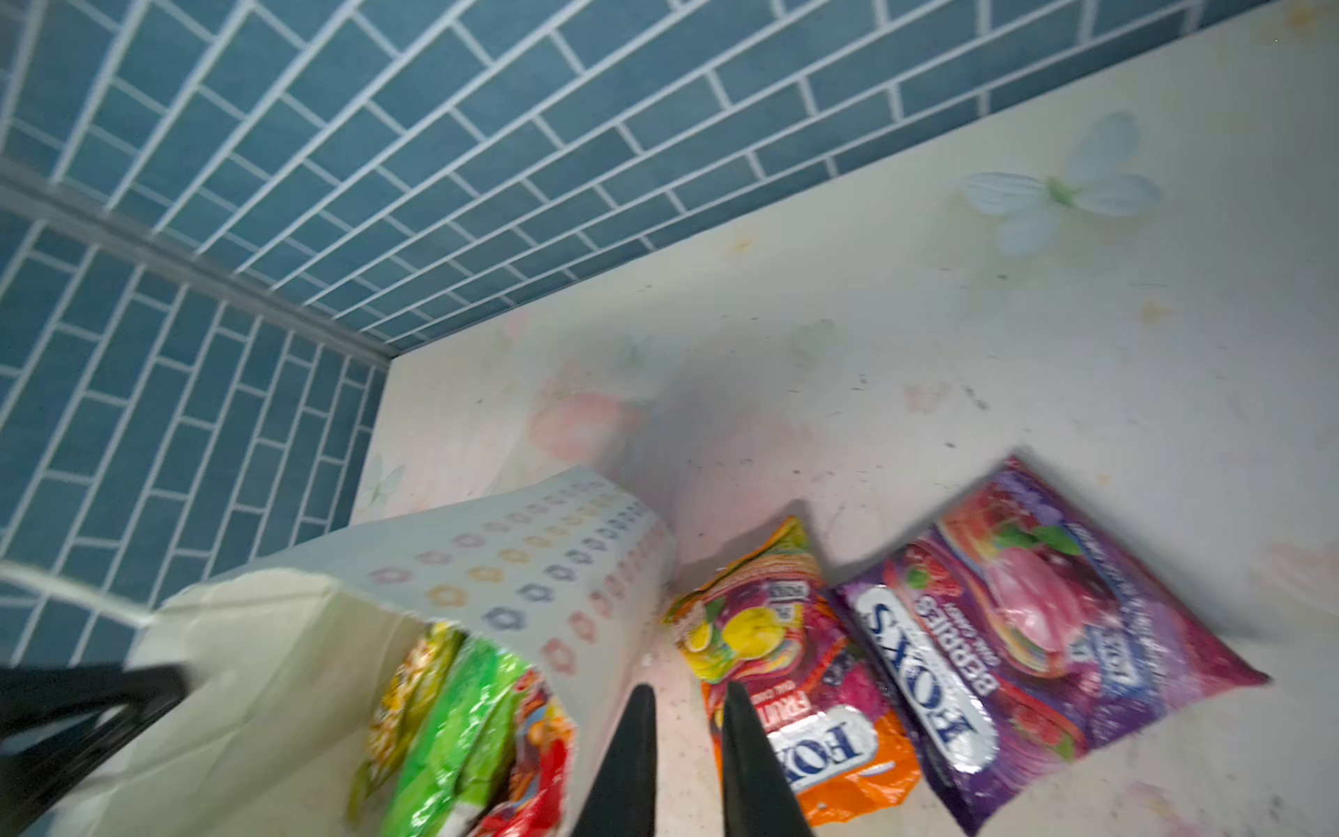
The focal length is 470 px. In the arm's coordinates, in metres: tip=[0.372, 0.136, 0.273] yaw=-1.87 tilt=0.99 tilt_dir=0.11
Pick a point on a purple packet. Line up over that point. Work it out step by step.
Purple packet: at (1034, 643)
Spot straight below the gripper: (675, 708)
Offset right in the image ≈ 0.079 m
Offset up in the image ≈ 0.015 m
Image right, in the arm's axes = (cos(yaw), sin(yaw)) = (cos(-1.87), sin(-1.87)) = (-0.295, -0.956)
Image up, in the arm's axes = (-sin(yaw), cos(yaw)) = (0.956, -0.295)
Move = offset right × image right + offset up × image up = 0.079 × (-0.295, -0.956) + 0.015 × (0.956, -0.295) = (-0.009, -0.080) m
New position = tip + move = (0.372, 0.136) + (-0.009, -0.080) = (0.363, 0.056) m
Length of the move = √((-0.009)² + (-0.080)²) = 0.081 m
Lined up already (within 0.02 m)? 0.081 ≥ 0.02, so no
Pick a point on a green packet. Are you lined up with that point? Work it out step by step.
Green packet: at (485, 672)
Spot straight below the gripper: (675, 708)
Offset right in the image ≈ -0.164 m
Offset up in the image ≈ 0.002 m
Image right, in the arm's axes = (cos(yaw), sin(yaw)) = (cos(-1.87), sin(-1.87)) = (-0.295, -0.956)
Image up, in the arm's axes = (-sin(yaw), cos(yaw)) = (0.956, -0.295)
Move = offset right × image right + offset up × image up = -0.164 × (-0.295, -0.956) + 0.002 × (0.956, -0.295) = (0.050, 0.156) m
New position = tip + move = (0.372, 0.136) + (0.050, 0.156) = (0.422, 0.292) m
Length of the move = √(0.050² + 0.156²) = 0.164 m
Lined up (within 0.02 m)? 0.164 ≥ 0.02, so no
